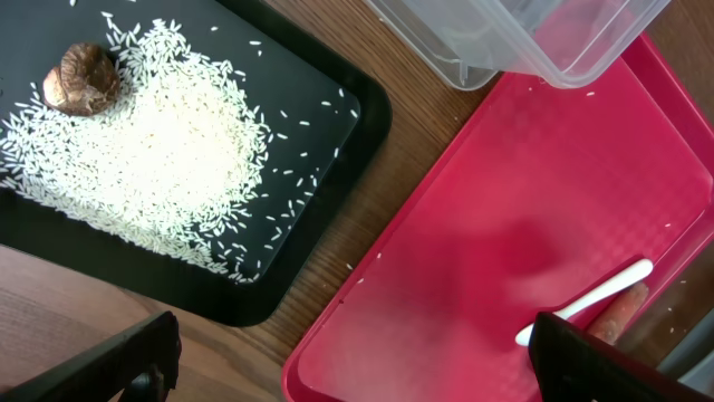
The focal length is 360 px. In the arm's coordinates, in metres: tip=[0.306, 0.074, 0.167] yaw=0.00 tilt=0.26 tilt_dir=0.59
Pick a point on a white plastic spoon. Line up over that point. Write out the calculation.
White plastic spoon: pixel (636, 273)
Going straight down, the gripper lands at: (303, 173)
Offset right in the image ≈ 0.330 m
Offset up in the image ≈ -0.115 m
Image right, in the arm's axes = (cos(yaw), sin(yaw)) = (cos(0.00), sin(0.00)) = (1.000, 0.000)
Image up, in the arm's axes = (-sin(yaw), cos(yaw)) = (0.000, 1.000)
Move = offset right * image right + offset up * image up = 0.330 * (1.000, 0.000) + (-0.115) * (0.000, 1.000) = (0.330, -0.115) m
New position = tip + move = (0.306, 0.074) + (0.330, -0.115) = (0.636, -0.041) m
Distance to move = sqrt(0.330^2 + (-0.115)^2) = 0.349 m
Lined up already (within 0.02 m)? 0.349 >= 0.02, so no
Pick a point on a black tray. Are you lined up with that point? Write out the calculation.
Black tray: pixel (298, 73)
Going straight down, the gripper lands at: (303, 173)
Offset right in the image ≈ -0.001 m
Offset up in the image ≈ 0.068 m
Image right, in the arm's axes = (cos(yaw), sin(yaw)) = (cos(0.00), sin(0.00)) = (1.000, 0.000)
Image up, in the arm's axes = (-sin(yaw), cos(yaw)) = (0.000, 1.000)
Move = offset right * image right + offset up * image up = -0.001 * (1.000, 0.000) + 0.068 * (0.000, 1.000) = (-0.001, 0.068) m
New position = tip + move = (0.306, 0.074) + (-0.001, 0.068) = (0.305, 0.142) m
Distance to move = sqrt((-0.001)^2 + 0.068^2) = 0.068 m
Lined up (within 0.02 m)? 0.068 >= 0.02, so no
